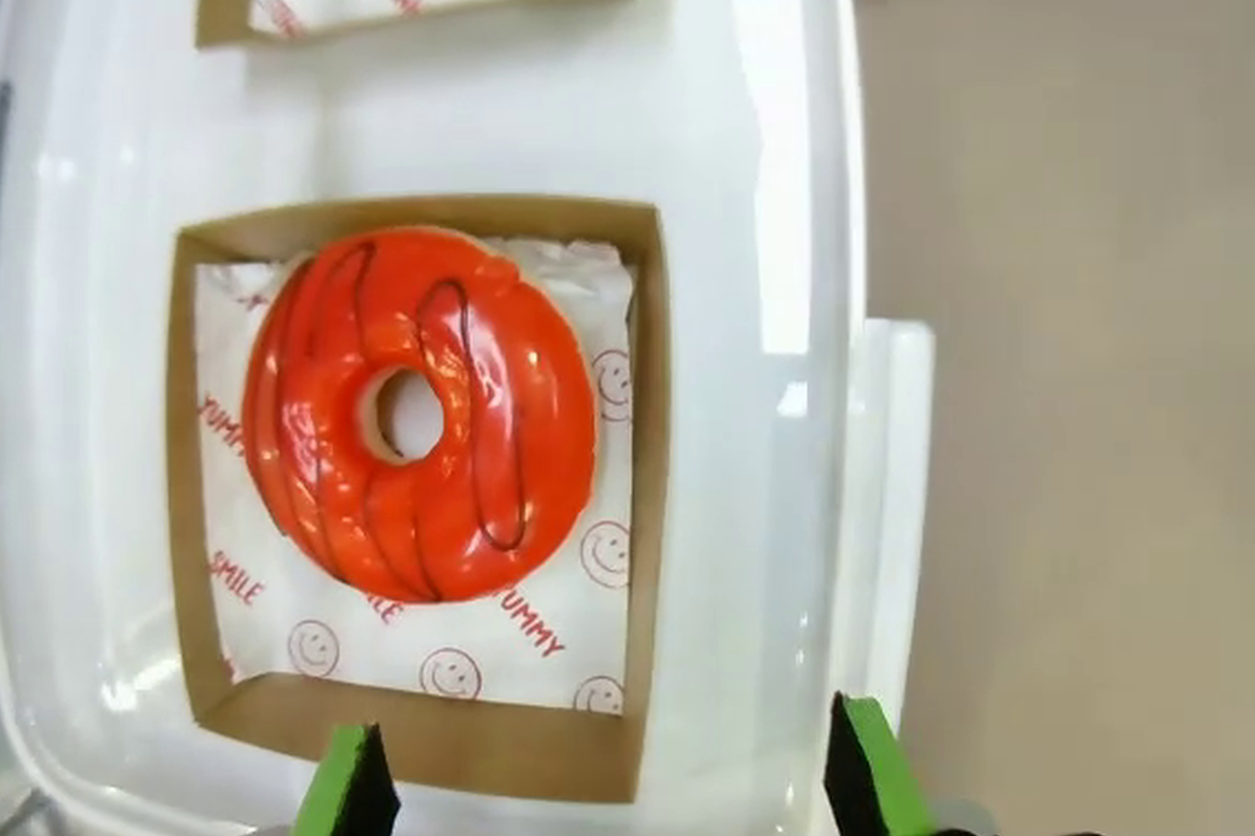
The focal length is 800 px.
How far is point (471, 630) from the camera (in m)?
0.23
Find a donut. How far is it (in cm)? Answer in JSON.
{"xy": [453, 522], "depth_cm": 18.3}
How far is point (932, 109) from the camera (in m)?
0.18
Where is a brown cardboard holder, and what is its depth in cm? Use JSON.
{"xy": [528, 752], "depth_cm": 21.0}
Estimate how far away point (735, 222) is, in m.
0.19
